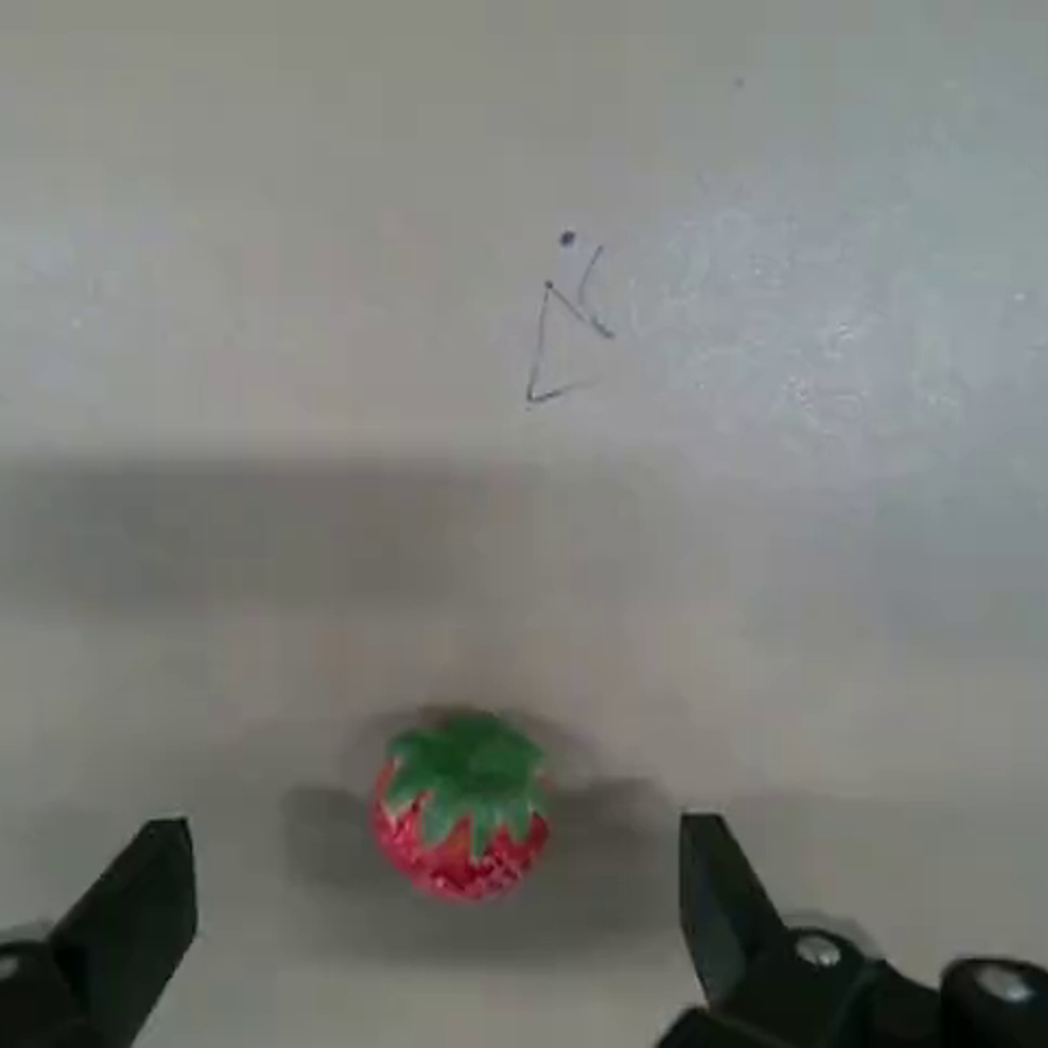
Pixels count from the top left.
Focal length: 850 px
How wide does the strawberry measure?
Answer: about 1.3 in
